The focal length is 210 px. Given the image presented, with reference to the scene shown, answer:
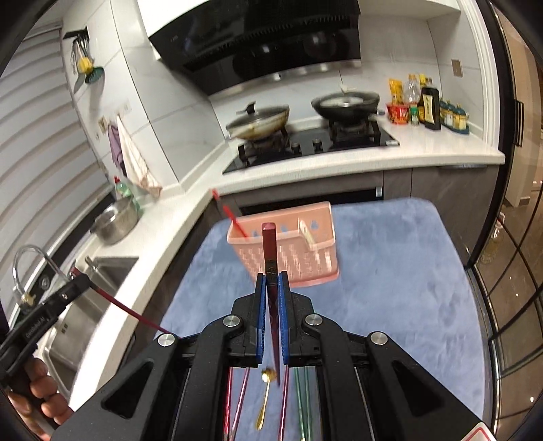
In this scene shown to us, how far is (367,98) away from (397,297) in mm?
809

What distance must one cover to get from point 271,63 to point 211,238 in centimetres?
91.0

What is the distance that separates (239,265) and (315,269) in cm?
21.1

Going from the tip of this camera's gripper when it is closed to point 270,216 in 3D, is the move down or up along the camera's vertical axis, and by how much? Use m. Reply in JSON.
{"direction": "up", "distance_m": 0.059}

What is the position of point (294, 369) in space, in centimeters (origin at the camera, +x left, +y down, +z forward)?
(-3.6, 23.6, 29.3)

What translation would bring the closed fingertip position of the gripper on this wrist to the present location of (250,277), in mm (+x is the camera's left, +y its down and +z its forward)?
(53, 79, 348)

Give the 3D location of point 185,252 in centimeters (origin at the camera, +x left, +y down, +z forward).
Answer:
(29.4, 8.3, 66.6)

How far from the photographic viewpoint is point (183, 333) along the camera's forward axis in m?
0.402

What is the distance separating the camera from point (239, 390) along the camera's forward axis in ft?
0.927

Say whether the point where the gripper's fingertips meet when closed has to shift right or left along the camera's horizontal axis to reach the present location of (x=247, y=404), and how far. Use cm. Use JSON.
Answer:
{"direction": "left", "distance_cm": 4.4}

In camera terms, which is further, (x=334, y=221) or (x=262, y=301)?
(x=334, y=221)

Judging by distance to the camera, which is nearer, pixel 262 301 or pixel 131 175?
pixel 262 301

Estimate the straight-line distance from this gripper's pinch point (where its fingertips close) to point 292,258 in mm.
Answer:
244

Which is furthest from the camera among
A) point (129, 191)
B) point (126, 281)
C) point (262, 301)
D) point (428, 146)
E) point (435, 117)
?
point (129, 191)

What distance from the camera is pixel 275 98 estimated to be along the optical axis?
104.9 centimetres

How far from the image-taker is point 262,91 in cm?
102.8

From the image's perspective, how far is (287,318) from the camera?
0.075 metres

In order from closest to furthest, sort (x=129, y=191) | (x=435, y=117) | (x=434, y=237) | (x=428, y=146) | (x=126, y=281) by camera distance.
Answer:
1. (x=434, y=237)
2. (x=126, y=281)
3. (x=428, y=146)
4. (x=435, y=117)
5. (x=129, y=191)

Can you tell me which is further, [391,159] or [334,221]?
[391,159]

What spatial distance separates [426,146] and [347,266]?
618 mm

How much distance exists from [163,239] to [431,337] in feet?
2.445

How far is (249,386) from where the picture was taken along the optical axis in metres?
0.286

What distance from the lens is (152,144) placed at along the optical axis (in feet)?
2.389

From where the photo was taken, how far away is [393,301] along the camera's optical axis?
0.326 m

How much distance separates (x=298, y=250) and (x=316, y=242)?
71 millimetres

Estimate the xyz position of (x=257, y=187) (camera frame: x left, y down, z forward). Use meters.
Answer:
(0.060, -0.155, 0.783)

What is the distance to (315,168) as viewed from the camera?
2.279ft
